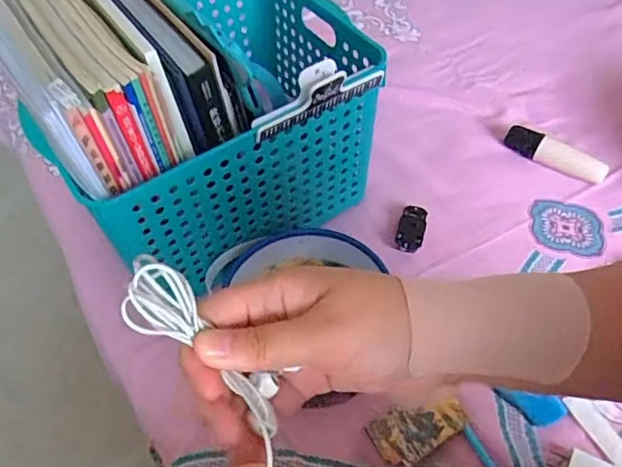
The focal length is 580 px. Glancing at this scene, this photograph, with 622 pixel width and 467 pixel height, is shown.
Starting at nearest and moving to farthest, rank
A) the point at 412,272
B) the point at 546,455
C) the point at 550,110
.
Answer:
the point at 546,455, the point at 412,272, the point at 550,110

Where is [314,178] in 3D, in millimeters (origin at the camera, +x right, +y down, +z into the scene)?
(3, -62, 645)

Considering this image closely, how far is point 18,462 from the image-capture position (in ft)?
3.512

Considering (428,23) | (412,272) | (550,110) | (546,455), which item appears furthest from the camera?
(428,23)

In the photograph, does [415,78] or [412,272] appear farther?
[415,78]

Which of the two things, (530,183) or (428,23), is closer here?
(530,183)

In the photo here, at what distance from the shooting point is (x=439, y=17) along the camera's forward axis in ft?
3.196

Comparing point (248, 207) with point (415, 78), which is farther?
point (415, 78)

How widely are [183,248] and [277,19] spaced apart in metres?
0.334

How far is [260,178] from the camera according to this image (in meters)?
0.590

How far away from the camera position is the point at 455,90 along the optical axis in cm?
89.1

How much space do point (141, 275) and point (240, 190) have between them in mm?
349

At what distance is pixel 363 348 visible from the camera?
0.244m

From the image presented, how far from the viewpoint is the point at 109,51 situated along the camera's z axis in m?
0.466

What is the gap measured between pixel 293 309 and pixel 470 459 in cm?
36.9

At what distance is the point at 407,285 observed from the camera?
26.4 cm

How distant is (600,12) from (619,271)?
2.702 feet

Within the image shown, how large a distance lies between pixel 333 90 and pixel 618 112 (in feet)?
1.665

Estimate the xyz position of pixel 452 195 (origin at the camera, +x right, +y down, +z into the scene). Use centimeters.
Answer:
(18.3, -4.9, 75.1)

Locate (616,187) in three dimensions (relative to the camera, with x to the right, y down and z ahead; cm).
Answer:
(39.1, -5.8, 75.2)

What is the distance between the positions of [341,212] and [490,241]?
0.599ft

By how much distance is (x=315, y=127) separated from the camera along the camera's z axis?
1.906 feet

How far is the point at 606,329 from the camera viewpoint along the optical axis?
1.057ft
